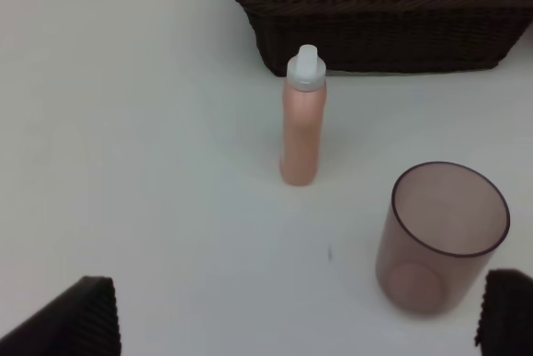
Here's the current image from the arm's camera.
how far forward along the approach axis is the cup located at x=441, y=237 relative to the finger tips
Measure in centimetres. 24.3 centimetres
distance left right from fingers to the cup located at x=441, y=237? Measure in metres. Right by 0.111 metres
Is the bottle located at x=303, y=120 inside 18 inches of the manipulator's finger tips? Yes
